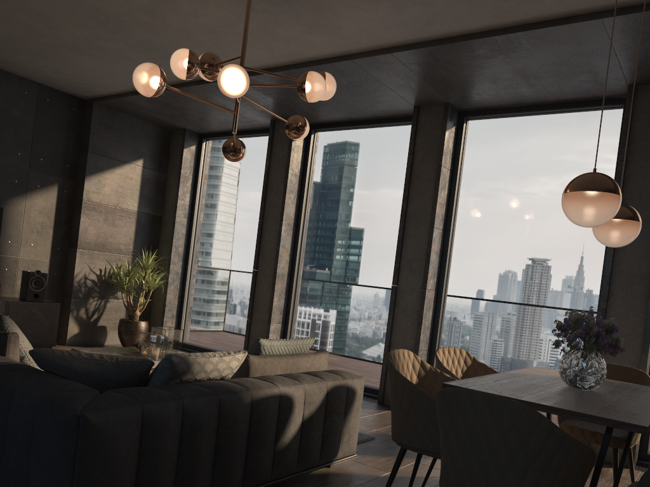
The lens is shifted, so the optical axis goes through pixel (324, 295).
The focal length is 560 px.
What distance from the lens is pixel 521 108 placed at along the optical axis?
5231 mm

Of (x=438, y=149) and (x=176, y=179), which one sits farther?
(x=176, y=179)

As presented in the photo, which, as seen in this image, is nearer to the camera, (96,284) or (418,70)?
(418,70)

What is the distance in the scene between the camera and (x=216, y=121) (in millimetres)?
7055

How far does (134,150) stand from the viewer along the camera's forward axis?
7382 mm

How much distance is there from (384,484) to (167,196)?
18.8ft

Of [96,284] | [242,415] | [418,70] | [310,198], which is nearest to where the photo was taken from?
[242,415]

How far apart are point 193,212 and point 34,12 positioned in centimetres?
347

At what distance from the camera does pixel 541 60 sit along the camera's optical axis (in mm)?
4236

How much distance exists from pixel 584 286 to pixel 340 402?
9.05 feet

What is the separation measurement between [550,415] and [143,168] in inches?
242

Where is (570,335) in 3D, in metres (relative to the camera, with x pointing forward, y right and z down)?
(2.66, 1.17, 0.19)

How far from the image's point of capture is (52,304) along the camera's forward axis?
20.9 ft

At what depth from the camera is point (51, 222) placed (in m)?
6.78

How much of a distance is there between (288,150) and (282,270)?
1.40 metres

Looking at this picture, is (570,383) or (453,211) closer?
(570,383)

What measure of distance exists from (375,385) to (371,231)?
167 centimetres

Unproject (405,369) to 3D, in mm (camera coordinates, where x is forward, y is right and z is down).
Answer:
(2964, 425, 394)

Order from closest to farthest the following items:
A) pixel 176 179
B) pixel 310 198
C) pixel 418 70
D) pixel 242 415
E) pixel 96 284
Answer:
1. pixel 242 415
2. pixel 418 70
3. pixel 310 198
4. pixel 96 284
5. pixel 176 179

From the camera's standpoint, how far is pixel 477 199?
216 inches

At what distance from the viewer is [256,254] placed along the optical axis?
22.1ft

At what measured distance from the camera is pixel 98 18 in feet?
15.0

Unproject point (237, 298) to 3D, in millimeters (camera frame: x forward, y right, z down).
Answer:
(7282, -1142, 54)
